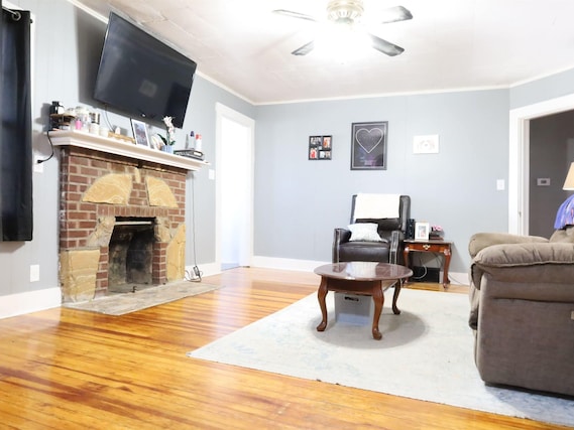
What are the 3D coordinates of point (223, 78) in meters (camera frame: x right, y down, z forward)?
(-0.77, -1.66, 4.75)

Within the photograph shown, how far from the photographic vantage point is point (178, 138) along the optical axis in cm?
430

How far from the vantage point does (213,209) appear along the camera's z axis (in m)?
4.88

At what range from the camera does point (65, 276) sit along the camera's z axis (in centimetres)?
302

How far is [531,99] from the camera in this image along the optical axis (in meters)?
4.49

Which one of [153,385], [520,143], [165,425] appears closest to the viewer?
[165,425]

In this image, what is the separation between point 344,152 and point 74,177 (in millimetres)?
3439

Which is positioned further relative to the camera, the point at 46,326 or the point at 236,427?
the point at 46,326

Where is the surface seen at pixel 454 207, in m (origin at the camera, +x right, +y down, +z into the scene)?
(2.08, -0.09, 4.92)

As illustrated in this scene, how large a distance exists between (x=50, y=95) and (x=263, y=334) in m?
2.38

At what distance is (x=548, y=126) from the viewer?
18.8 feet

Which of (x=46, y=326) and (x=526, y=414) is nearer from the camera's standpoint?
(x=526, y=414)

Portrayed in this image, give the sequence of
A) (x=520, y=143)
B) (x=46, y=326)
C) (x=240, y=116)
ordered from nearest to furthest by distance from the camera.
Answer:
(x=46, y=326) → (x=520, y=143) → (x=240, y=116)

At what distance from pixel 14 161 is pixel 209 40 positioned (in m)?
1.99

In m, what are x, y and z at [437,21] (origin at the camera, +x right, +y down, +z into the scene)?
(1.20, -1.54, 3.15)

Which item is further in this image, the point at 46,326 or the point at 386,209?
the point at 386,209

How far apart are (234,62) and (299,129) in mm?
1621

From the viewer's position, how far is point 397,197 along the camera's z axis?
16.2ft

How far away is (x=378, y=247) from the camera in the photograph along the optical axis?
430 cm

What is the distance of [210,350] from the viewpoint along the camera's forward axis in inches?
83.1

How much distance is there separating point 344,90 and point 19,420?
15.5 feet

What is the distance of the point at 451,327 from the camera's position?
2.63 meters

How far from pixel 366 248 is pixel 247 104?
109 inches
